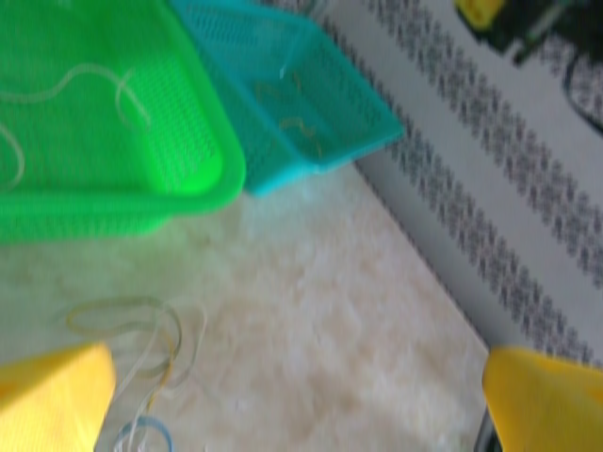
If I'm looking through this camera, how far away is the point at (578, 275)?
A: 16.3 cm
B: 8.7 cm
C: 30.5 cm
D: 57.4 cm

D

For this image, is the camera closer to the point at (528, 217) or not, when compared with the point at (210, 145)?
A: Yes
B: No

B

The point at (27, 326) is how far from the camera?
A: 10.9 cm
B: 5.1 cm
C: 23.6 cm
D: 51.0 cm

C

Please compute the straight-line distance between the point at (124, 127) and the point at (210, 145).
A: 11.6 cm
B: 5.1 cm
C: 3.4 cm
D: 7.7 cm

A

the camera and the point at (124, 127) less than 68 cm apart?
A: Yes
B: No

A

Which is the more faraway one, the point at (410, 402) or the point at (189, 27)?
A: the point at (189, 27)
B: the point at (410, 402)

B

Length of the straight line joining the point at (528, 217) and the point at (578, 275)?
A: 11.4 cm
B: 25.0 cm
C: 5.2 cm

A

